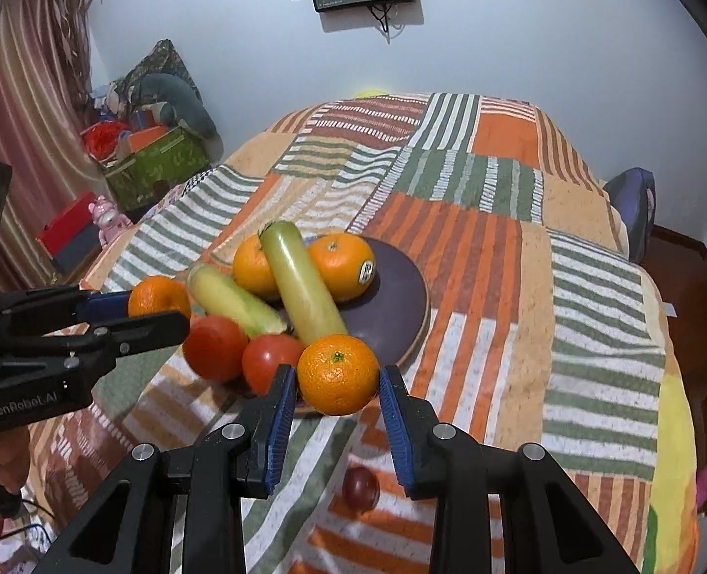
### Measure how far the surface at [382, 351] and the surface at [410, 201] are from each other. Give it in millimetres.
223 millimetres

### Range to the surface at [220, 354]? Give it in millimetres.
183 millimetres

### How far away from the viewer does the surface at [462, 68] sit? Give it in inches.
36.5 inches

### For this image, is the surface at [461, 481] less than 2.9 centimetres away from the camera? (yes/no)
No

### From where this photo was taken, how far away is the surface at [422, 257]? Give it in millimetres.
285 millimetres

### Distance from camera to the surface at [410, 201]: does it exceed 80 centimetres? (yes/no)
No

